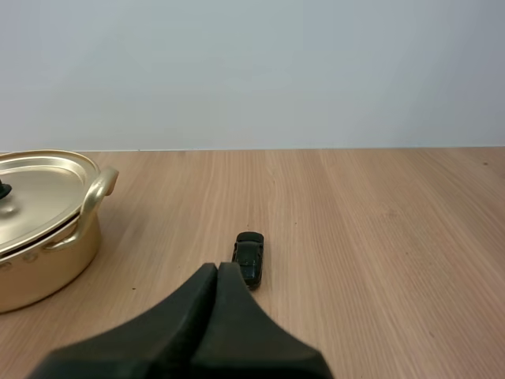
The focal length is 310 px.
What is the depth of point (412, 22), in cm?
38.5
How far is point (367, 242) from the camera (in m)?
0.31
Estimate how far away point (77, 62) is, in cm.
41.1
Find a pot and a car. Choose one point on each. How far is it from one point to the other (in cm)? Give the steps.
Pot: pixel (43, 238), depth: about 22.6 cm
Car: pixel (250, 257), depth: about 26.9 cm
Difference in the image plane: about 15.5 cm
Depth difference = 26.9 - 22.6 = 4.3 cm
Total distance = sqrt(difference in the image plane^2 + depth difference^2) = sqrt(15.5^2 + 4.3^2) = 16.1 cm
